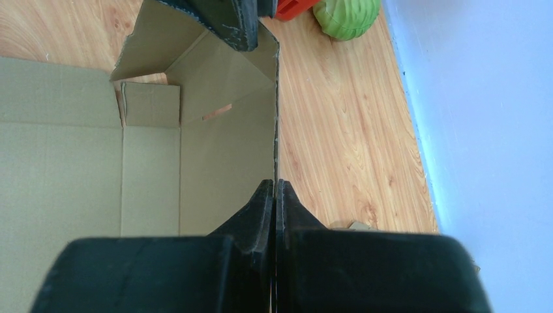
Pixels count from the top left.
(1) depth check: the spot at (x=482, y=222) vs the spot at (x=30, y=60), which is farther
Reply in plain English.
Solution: That's the spot at (x=482, y=222).
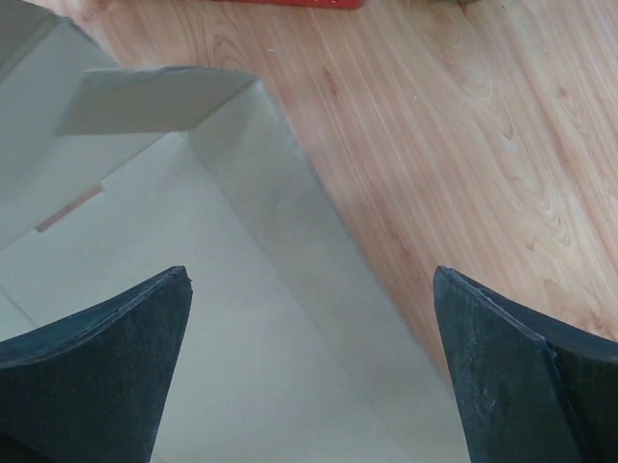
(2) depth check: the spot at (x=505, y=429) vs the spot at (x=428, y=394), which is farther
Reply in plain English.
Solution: That's the spot at (x=428, y=394).
